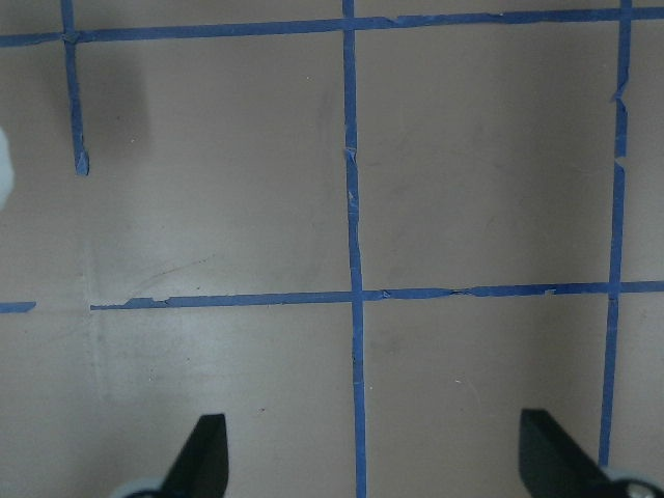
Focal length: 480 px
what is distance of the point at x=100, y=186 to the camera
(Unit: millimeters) approx. 433mm
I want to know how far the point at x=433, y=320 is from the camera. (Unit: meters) approx. 0.449m
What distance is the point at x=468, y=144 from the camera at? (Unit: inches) approx. 16.7in
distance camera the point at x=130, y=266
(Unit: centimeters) approx. 44.4cm
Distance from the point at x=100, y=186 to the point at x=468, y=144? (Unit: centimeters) approx. 33.3cm
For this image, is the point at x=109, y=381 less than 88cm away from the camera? yep
